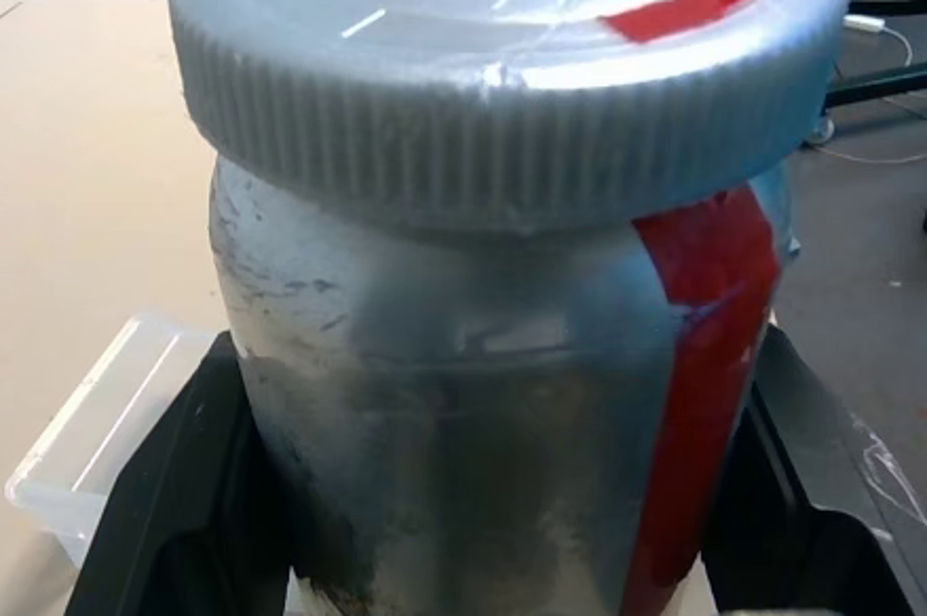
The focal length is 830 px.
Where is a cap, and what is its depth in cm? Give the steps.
Position in the image: (484, 51)
Opposite edges: (178, 50), (835, 50)
Apparent size = 835 − 178 = 657 px
True size ≈ 5.6 cm
Depth = focal length × true size / apparent size = 830 × 5.6 / 657 = 7.1 cm
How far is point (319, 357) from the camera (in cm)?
8.0
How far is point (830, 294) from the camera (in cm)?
138.4
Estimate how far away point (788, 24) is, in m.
0.065
